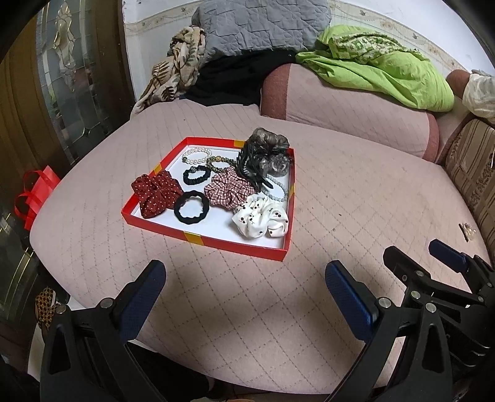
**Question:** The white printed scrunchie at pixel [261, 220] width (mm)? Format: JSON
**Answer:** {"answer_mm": 71}

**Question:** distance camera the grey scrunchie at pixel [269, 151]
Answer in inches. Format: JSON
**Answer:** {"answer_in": 14.6}

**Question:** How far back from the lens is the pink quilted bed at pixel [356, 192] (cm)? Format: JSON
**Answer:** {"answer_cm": 35.7}

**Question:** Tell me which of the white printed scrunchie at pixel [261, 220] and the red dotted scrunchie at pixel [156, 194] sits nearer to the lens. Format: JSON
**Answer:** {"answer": "white printed scrunchie"}

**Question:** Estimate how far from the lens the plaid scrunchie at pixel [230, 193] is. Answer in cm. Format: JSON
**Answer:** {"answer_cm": 28.7}

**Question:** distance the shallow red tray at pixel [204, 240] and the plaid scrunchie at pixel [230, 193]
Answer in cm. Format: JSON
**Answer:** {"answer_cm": 8.2}

